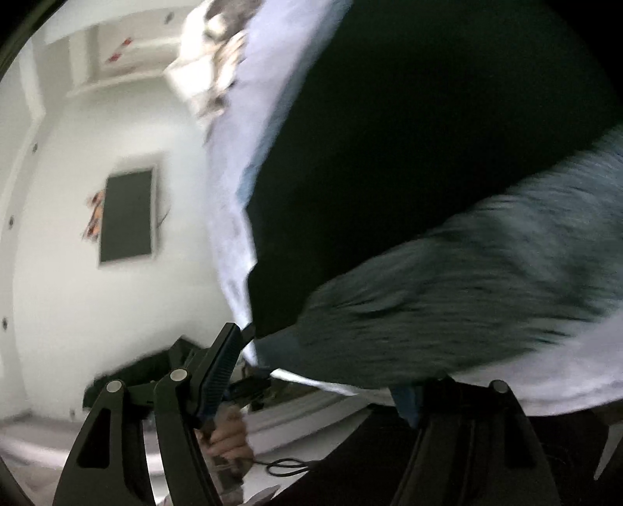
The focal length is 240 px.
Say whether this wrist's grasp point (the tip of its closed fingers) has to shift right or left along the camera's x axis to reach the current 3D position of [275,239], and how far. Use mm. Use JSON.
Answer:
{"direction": "left", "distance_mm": 45}

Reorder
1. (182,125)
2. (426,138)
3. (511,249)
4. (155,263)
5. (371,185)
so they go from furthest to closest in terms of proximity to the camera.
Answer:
(182,125)
(155,263)
(371,185)
(426,138)
(511,249)

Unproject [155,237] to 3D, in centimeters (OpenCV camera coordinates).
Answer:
(-89.5, -16.1, 120.4)

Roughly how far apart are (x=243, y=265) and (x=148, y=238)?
3.339 feet

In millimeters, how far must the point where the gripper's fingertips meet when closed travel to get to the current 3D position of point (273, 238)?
222

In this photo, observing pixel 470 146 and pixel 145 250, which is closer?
pixel 470 146

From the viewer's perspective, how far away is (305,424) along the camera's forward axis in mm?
790

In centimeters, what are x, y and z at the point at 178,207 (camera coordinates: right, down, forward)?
(-81.1, -36.0, 132.1)

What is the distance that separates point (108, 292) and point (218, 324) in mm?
695

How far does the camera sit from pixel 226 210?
0.634 meters

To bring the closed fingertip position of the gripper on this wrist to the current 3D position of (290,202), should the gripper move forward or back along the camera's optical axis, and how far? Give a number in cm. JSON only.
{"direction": "forward", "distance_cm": 15.1}

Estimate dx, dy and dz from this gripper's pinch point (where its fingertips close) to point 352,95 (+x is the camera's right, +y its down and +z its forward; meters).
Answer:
(0.037, -0.175, 0.029)

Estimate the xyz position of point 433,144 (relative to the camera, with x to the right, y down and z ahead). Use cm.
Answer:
(7.5, -7.1, 11.3)

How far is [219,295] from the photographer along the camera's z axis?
130.9 cm

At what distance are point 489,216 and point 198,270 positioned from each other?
1.403 metres

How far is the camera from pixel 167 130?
55.23 inches

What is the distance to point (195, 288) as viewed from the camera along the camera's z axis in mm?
1258

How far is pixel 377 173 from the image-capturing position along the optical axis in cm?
15.7

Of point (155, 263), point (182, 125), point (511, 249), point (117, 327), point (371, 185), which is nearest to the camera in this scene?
point (511, 249)

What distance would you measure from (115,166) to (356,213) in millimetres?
1825

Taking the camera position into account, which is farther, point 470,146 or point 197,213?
point 197,213

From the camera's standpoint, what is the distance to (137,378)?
767 mm

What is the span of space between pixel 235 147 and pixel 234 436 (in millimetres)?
552

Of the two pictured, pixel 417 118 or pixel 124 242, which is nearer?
pixel 417 118

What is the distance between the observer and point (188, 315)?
3.909 ft

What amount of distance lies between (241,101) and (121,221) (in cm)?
120.7

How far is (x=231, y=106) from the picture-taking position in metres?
0.500
